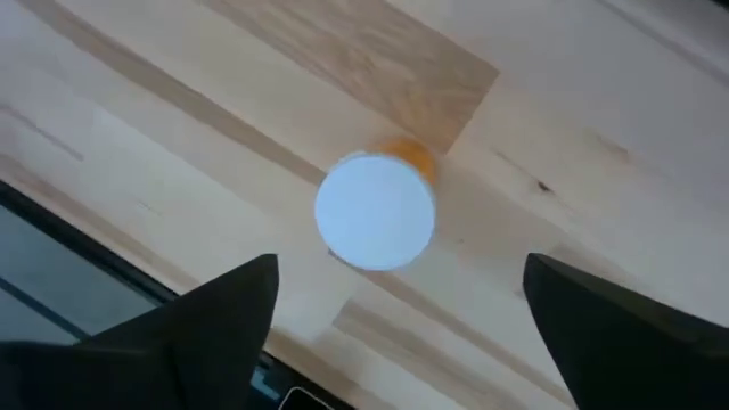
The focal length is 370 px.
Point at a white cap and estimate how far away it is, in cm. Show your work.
Pixel: (376, 199)
Edge pixels: (314, 211), (434, 211)
Size in pixels = 434 - 314 = 120 px
Actual size ≈ 4.6 cm
Depth = focal length * actual size / size in pixels = 370 * 4.6 / 120 = 14.2 cm
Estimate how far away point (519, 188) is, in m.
0.19
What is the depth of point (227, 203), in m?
0.23
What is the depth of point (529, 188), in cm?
18.5
